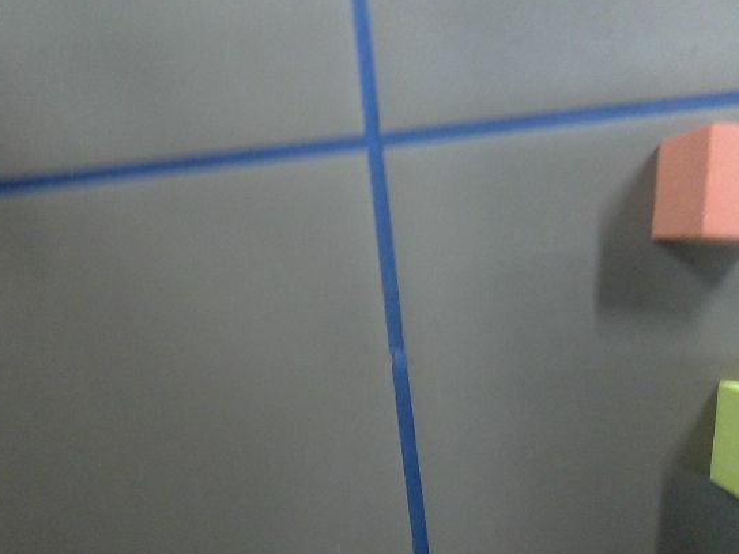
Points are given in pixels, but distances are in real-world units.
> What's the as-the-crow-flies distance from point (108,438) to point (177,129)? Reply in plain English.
The distance from point (108,438) to point (177,129) is 19.8 centimetres.
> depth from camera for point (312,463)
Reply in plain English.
From where the picture was taken, point (312,463) is about 39.8 centimetres away.
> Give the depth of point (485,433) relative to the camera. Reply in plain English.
Looking through the camera, point (485,433) is about 40.1 centimetres away.
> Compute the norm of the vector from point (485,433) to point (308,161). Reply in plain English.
The 3D distance between point (485,433) and point (308,161) comes to 20.3 centimetres.
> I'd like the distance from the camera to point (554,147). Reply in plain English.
Point (554,147) sits 39.8 centimetres from the camera.
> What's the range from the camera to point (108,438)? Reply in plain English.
The distance between the lens and point (108,438) is 39.4 centimetres.
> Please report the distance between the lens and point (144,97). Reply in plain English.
Looking through the camera, point (144,97) is about 38.8 centimetres away.
